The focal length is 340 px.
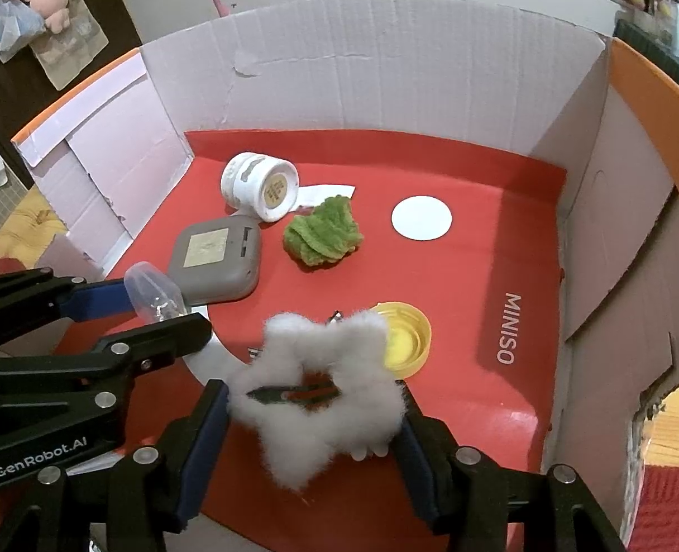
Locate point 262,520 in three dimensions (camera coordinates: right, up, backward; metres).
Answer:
(-0.026, -0.087, -0.099)

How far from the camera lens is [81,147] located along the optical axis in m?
0.154

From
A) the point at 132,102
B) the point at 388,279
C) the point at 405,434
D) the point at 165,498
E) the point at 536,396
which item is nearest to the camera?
the point at 165,498

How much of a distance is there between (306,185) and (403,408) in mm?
151

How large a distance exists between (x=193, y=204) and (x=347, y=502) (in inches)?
7.89

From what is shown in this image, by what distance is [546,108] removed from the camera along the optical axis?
13.2cm

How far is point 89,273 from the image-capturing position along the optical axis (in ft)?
0.593

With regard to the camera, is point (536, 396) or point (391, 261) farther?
point (391, 261)

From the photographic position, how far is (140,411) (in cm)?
13.0

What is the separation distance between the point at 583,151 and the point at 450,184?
0.081 meters

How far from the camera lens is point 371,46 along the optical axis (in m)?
0.147

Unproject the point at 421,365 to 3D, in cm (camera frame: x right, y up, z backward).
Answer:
(3.2, -3.4, -12.9)

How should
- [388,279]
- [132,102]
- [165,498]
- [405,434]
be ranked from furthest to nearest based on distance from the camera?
1. [132,102]
2. [388,279]
3. [405,434]
4. [165,498]

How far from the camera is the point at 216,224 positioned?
17.3 cm

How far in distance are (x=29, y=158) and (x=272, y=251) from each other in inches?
5.98

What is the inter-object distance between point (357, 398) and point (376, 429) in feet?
0.039

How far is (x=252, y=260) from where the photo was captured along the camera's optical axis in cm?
15.9

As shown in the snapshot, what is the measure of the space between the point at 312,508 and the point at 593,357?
11.9 cm

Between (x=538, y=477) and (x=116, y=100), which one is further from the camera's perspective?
(x=116, y=100)

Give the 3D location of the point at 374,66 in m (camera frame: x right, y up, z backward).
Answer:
(0.021, 0.109, -0.155)

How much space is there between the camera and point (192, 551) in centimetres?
9.0

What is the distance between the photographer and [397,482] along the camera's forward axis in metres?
0.104

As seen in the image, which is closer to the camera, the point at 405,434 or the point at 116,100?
the point at 405,434
